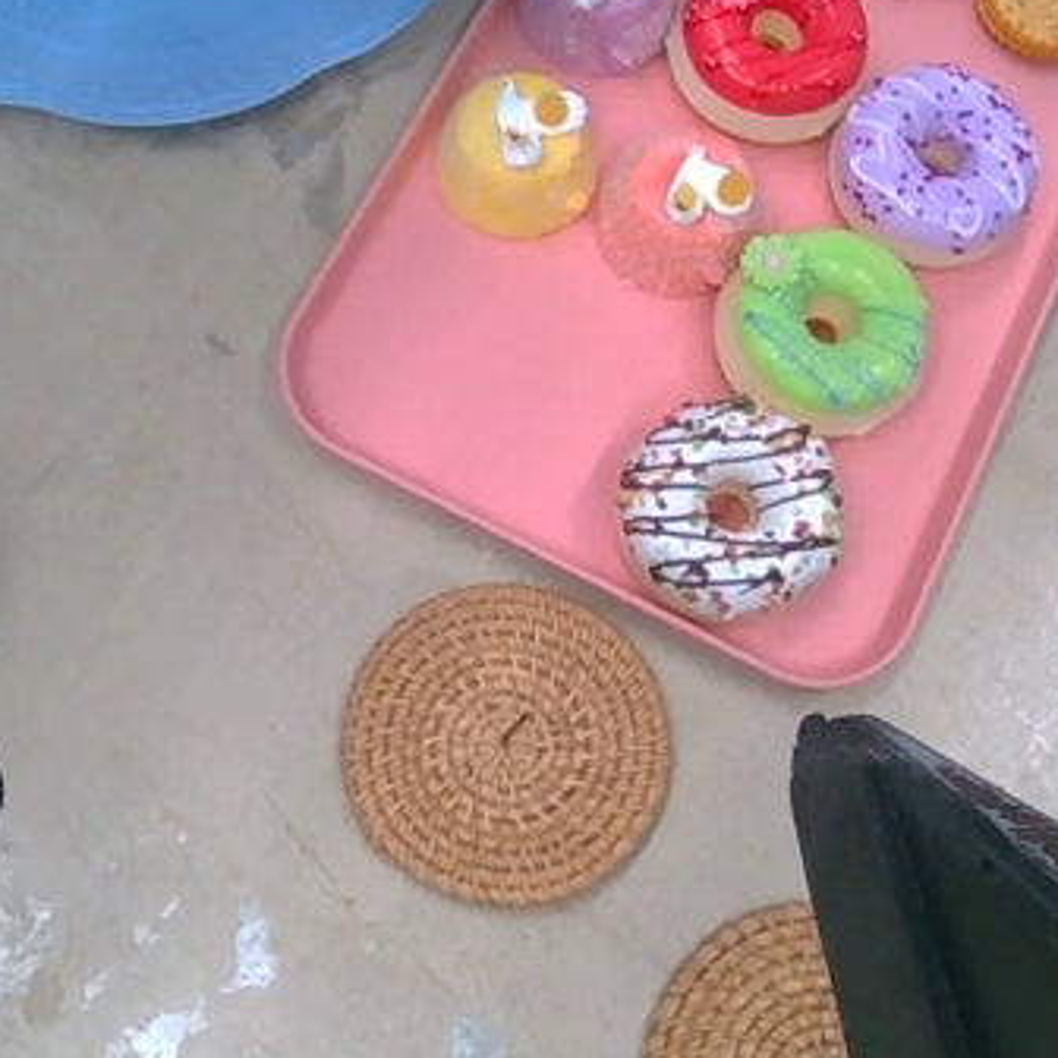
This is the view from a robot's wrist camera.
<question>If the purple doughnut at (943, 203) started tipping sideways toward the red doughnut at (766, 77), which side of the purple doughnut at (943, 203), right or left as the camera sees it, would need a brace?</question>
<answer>left</answer>
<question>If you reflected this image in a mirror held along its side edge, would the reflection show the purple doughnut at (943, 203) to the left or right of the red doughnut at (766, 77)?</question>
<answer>left</answer>
